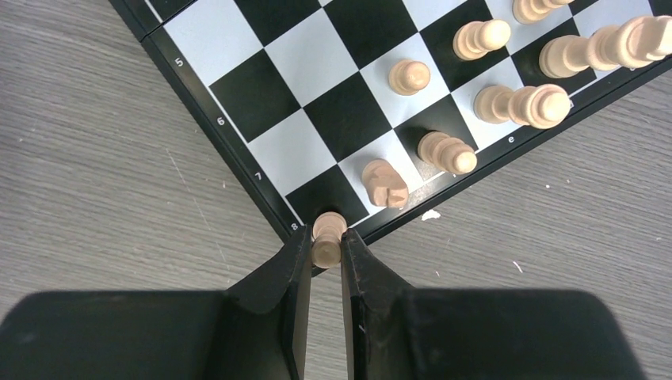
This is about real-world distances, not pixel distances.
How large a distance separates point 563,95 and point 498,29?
0.035 m

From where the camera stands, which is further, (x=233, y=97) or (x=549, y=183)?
(x=549, y=183)

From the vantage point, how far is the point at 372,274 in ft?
0.298

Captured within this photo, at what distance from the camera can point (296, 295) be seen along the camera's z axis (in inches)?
3.16

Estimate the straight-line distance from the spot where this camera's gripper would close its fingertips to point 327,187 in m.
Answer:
0.031

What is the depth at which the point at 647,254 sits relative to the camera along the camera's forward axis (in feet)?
0.670

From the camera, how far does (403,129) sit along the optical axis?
16.5 centimetres

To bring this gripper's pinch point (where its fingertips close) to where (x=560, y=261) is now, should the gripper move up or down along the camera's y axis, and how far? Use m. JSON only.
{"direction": "down", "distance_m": 0.023}

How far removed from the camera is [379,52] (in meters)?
0.156

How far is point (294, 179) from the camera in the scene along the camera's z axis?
17.0 centimetres

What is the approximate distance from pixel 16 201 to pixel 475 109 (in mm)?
248

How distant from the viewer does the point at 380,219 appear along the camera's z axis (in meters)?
0.177

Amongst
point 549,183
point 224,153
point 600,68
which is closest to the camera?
point 600,68

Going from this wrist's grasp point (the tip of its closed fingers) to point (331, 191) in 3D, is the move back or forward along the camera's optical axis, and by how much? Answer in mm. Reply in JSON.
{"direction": "forward", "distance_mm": 23}

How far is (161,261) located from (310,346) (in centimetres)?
10.4

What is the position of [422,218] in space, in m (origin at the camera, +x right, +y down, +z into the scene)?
(0.052, 0.014, 0.195)

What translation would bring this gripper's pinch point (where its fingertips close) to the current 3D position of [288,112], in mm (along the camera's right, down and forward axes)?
(-17, -57, 12)

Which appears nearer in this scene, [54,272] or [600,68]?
[600,68]

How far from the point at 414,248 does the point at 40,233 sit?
0.701 feet

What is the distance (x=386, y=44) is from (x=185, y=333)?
0.152 metres

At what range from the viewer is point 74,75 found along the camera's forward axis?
0.171 meters

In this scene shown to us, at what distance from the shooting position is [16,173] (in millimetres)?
183

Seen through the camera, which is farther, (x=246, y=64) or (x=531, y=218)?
(x=531, y=218)

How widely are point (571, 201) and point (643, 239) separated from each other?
5.3 centimetres

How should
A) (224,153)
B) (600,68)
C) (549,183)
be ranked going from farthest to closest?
(549,183), (224,153), (600,68)

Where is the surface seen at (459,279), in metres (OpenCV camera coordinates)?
(0.077, 0.052, 0.206)

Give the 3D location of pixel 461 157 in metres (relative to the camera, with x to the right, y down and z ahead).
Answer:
(0.048, -0.014, 0.127)
